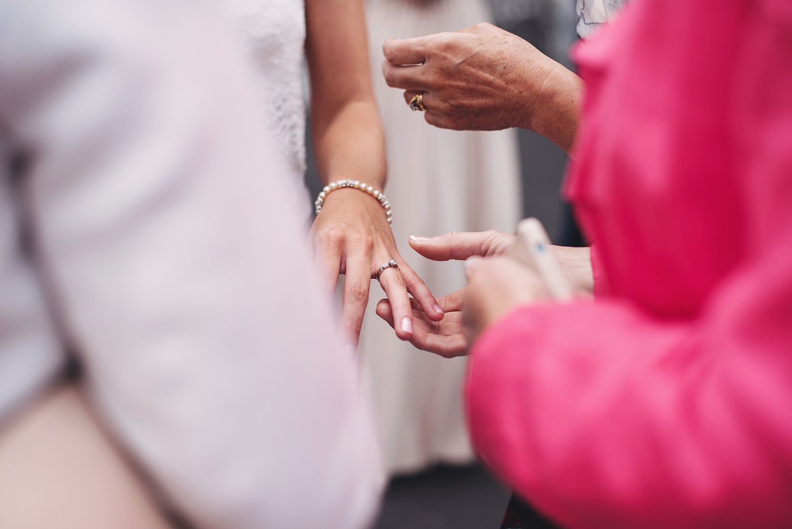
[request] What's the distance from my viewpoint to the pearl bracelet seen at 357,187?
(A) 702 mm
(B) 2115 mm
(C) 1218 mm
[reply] (A) 702 mm
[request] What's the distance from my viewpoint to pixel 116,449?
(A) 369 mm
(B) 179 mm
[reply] (A) 369 mm
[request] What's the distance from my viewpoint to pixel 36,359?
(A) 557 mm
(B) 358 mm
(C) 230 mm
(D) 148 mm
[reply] (B) 358 mm
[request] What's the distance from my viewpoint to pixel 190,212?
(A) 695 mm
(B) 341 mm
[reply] (B) 341 mm
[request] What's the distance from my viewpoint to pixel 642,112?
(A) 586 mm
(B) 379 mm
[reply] (B) 379 mm
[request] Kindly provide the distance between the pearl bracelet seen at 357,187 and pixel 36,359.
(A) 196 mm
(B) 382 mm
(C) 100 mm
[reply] (B) 382 mm
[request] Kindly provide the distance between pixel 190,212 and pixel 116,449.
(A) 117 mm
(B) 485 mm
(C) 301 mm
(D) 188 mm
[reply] (A) 117 mm
